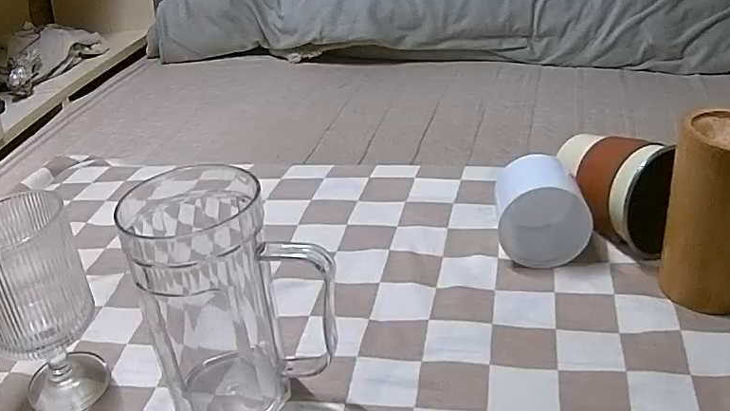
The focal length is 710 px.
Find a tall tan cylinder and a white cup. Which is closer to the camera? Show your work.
Tall tan cylinder: pixel (727, 166), depth ≈ 39.2 cm
White cup: pixel (543, 213), depth ≈ 47.4 cm
Compare the depths: 39.2 < 47.4
Answer: tall tan cylinder
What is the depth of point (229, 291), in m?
0.324
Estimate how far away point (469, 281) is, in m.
0.483
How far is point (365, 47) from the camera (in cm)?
114.3
